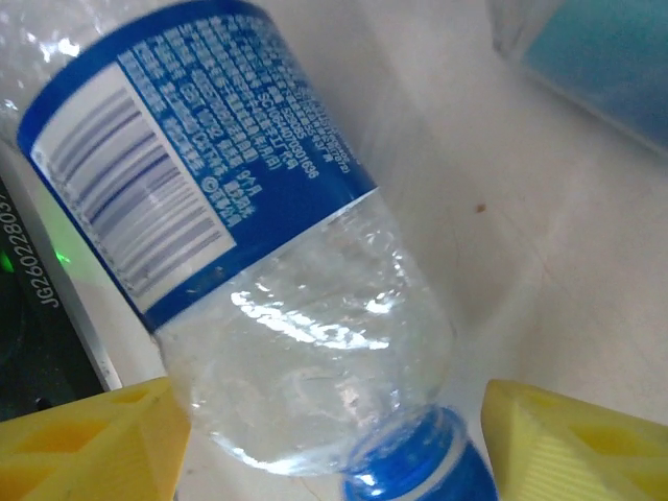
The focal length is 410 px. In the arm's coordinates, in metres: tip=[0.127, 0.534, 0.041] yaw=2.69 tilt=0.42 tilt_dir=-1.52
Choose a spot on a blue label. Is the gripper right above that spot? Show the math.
Blue label: at (203, 89)
Where the gripper would land: (354, 361)
Offset right in the image ≈ -0.017 m
Offset up in the image ≈ 0.063 m
Image right, in the arm's axes = (cos(yaw), sin(yaw)) = (cos(2.69), sin(2.69)) = (-0.900, 0.436)
Image up, in the arm's axes = (-sin(yaw), cos(yaw)) = (-0.436, -0.900)
Move = offset right × image right + offset up × image up = -0.017 × (-0.900, 0.436) + 0.063 × (-0.436, -0.900) = (-0.012, -0.064) m
Target = tip + move = (0.127, 0.534) + (-0.012, -0.064) = (0.115, 0.470) m
Distance to move = √((-0.012)² + (-0.064)²) = 0.065 m
Lined up (within 0.02 m)? 0.065 ≥ 0.02, so no
